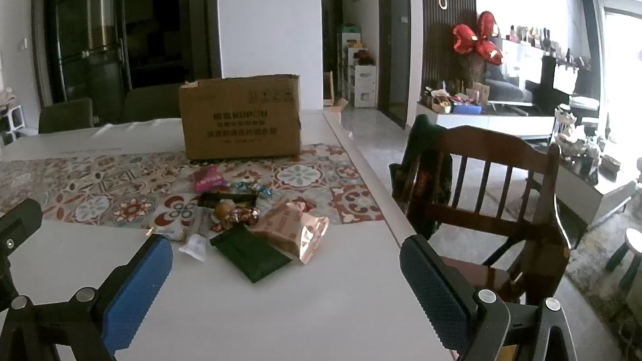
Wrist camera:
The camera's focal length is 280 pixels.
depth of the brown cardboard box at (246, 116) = 510 mm
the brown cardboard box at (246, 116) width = 152 mm
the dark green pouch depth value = 287 mm
